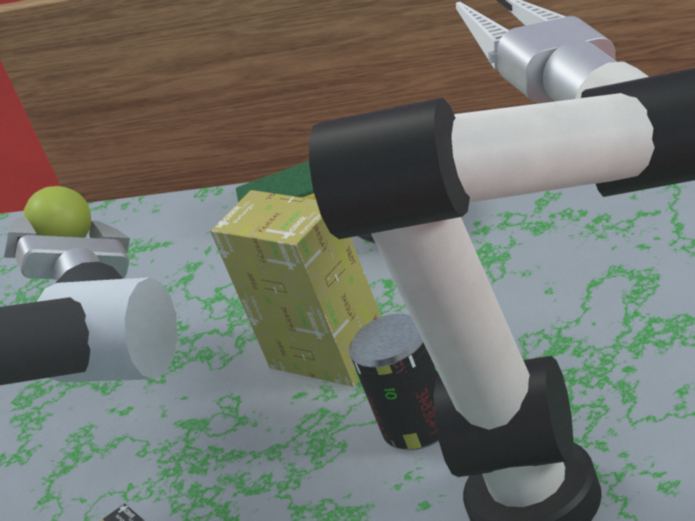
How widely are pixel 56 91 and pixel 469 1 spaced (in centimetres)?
56.8

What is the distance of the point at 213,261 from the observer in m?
2.278

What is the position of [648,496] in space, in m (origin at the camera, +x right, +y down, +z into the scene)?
(0.257, 0.201, 1.753)

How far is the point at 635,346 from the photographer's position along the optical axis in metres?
1.921

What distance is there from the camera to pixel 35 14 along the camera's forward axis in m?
2.536

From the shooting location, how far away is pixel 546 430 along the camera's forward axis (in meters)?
1.674

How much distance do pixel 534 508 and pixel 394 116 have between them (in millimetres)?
415

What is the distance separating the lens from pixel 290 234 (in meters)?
1.931

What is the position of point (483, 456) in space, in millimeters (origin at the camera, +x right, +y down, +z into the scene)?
(112, 163, 1698)

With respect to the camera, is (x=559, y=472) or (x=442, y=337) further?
(x=559, y=472)

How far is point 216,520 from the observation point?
1911 mm

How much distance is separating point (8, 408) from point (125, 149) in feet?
1.827

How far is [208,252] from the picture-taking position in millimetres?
2297

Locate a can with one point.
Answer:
[397,380]

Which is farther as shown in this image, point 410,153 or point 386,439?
point 386,439

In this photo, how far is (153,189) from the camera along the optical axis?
2.666 meters

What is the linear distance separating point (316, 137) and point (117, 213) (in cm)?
96.4

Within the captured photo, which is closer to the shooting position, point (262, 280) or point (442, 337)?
point (442, 337)
